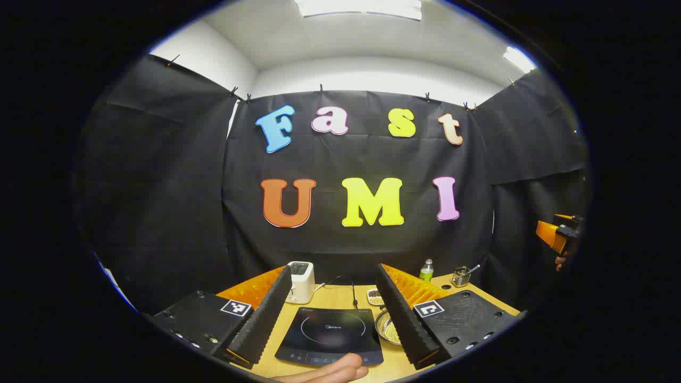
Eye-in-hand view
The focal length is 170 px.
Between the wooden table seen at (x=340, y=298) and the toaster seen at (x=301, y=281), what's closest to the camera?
Closer: the toaster
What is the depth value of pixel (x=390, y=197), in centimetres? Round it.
93 cm.
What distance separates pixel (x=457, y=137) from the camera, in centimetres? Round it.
Estimated at 97 cm.
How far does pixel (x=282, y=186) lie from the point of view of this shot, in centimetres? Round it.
About 93 cm from the camera.
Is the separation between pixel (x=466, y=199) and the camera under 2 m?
yes
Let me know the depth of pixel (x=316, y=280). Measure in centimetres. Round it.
Estimated at 86 cm.
